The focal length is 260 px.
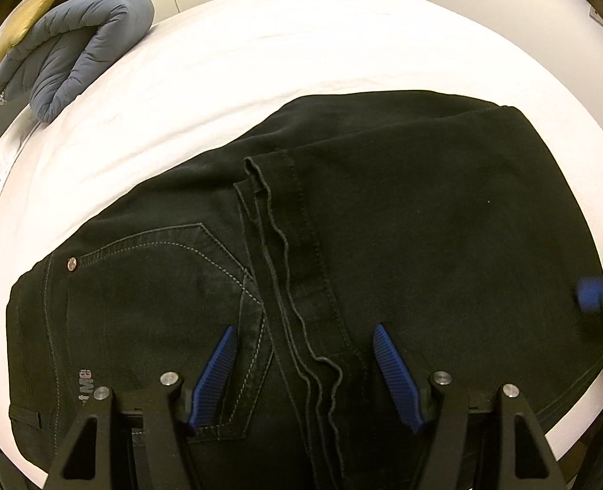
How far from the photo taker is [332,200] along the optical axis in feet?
0.45

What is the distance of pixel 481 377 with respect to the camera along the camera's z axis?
0.309ft

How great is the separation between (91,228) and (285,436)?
19.2cm

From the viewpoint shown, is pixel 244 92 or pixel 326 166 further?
pixel 244 92

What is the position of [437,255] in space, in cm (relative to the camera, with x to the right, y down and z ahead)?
(7.1, 0.5, 12.0)

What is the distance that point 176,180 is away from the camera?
0.15 meters

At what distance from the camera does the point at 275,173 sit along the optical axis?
0.459 feet

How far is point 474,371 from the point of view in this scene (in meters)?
0.10

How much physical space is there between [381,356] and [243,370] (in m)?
0.06

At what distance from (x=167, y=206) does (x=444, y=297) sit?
0.17m

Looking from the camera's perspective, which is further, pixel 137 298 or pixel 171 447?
pixel 137 298

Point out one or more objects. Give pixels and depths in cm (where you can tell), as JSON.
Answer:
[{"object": "blue-grey puffy jacket", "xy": [78, 51]}, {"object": "white bed", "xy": [261, 56], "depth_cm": 25.6}, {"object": "back pocket", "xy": [186, 264], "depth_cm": 13.1}, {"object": "yellow cushion", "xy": [32, 10]}]

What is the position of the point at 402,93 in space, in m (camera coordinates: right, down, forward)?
(0.081, -0.123, 0.168)

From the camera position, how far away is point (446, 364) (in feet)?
0.33

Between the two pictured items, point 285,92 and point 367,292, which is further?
point 285,92

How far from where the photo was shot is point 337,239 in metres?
0.13

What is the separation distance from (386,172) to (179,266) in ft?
0.42

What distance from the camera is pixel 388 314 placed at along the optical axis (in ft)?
0.37
